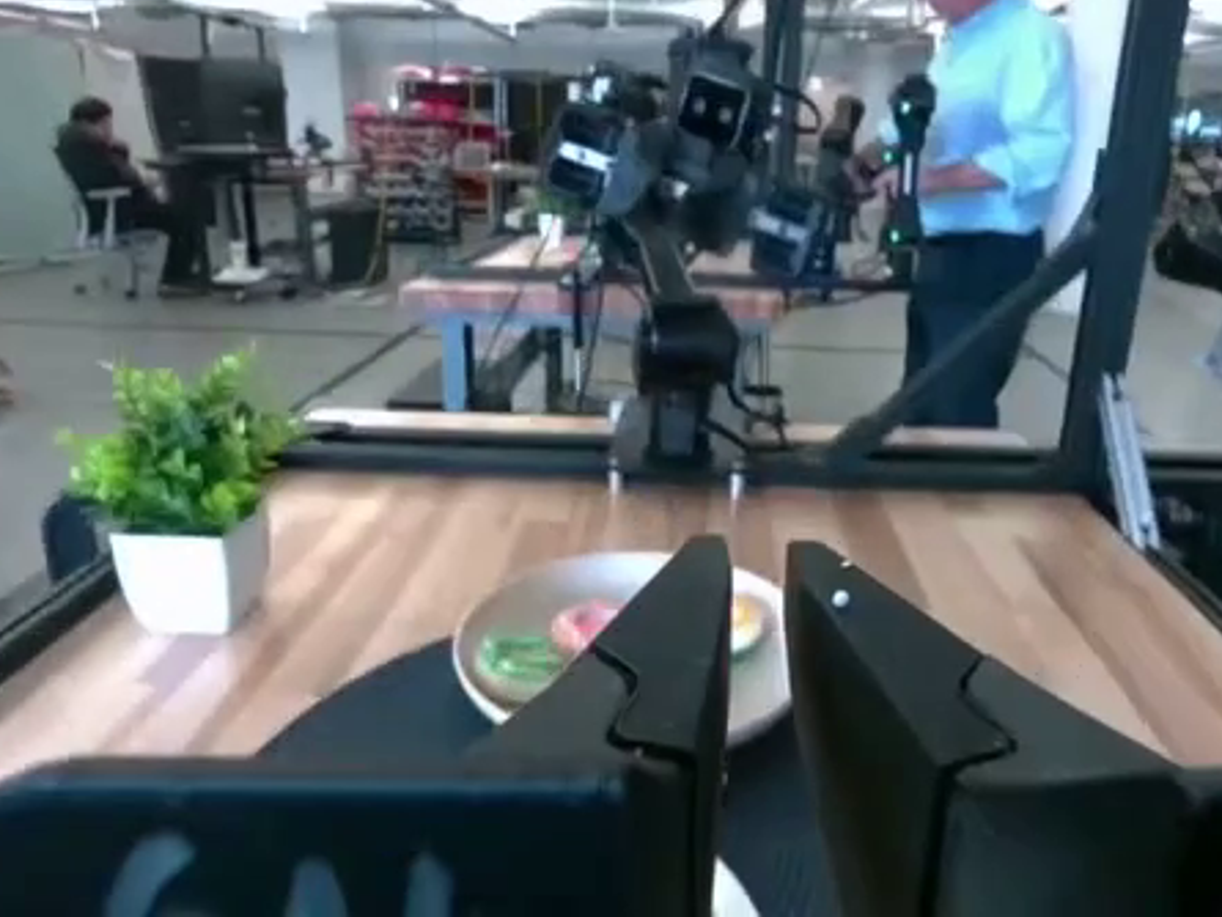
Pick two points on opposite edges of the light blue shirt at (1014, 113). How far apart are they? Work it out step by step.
True size ≈ 24.7 cm
Endpoints: (937, 108), (1072, 117)
Apparent size = √((1072 - 937)² + (117 - 108)²) = 135 px
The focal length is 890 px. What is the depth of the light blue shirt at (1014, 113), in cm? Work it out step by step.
Distance = focal length × true size / apparent size = 890 × 24.7 / 135 = 162.8 cm
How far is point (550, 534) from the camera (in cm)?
69.8
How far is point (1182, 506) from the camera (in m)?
0.829
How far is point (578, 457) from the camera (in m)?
0.817
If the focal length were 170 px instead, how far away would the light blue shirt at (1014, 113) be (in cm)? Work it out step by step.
Distance = focal length × true size / apparent size = 170 × 24.7 / 135 = 31.1 cm
